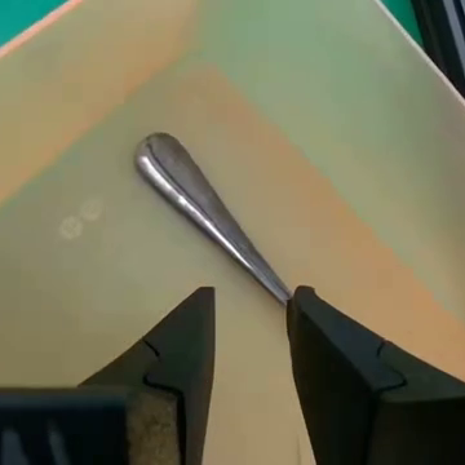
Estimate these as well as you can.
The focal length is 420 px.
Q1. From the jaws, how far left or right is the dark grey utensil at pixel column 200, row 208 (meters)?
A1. left: 0.014 m

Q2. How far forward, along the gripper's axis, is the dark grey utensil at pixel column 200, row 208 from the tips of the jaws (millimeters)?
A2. 73 mm

